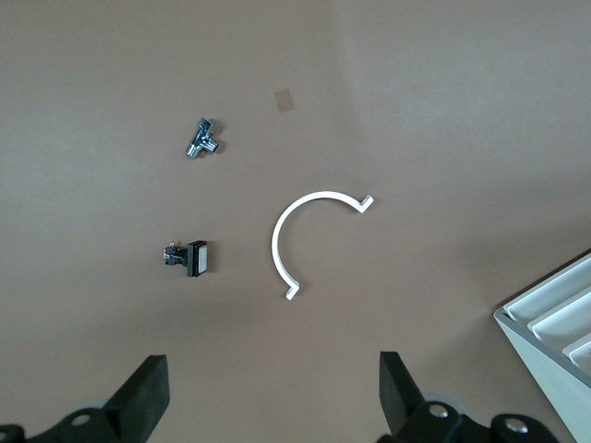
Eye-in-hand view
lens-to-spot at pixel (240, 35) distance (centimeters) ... 51
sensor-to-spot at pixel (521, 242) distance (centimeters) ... 54
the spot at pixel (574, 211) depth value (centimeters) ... 54
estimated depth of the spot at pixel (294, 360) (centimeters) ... 58
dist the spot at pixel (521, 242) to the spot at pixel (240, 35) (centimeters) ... 52
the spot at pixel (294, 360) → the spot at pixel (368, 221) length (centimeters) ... 25
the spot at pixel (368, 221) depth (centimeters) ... 54
